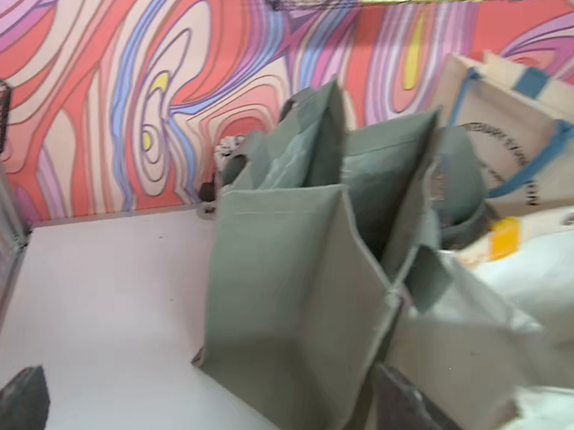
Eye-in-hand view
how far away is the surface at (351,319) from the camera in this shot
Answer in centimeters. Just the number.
32.0
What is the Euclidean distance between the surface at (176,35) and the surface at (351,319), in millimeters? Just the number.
451
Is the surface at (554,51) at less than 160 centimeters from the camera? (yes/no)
Yes.
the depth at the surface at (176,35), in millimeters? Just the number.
532
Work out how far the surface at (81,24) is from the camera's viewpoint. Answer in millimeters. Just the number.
472
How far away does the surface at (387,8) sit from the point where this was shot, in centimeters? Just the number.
62.1
